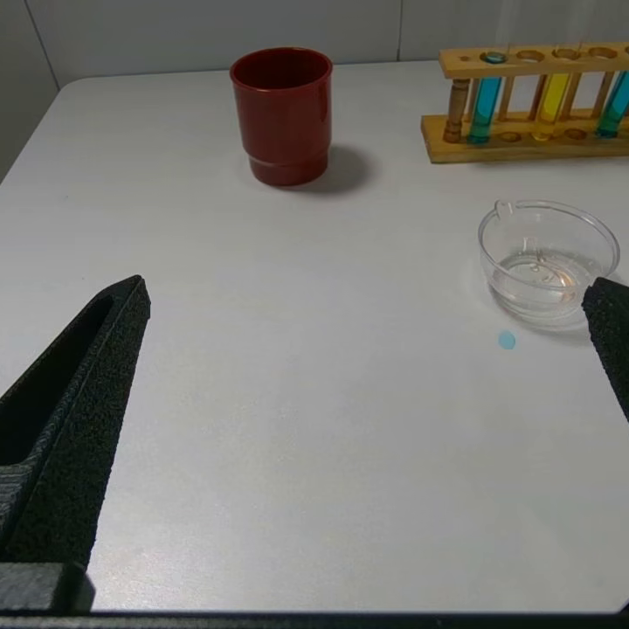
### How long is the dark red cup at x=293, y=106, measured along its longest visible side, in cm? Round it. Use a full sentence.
Measured end to end, the dark red cup at x=293, y=106 is approximately 12 centimetres.

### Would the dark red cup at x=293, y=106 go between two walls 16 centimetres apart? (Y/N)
Y

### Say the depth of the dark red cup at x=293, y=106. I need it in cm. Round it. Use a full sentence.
The distance between the lens and the dark red cup at x=293, y=106 is 43 centimetres.

